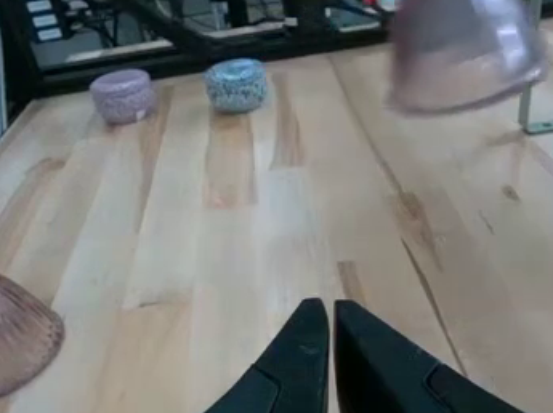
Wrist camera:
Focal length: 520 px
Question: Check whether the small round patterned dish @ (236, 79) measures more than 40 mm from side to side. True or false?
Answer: true

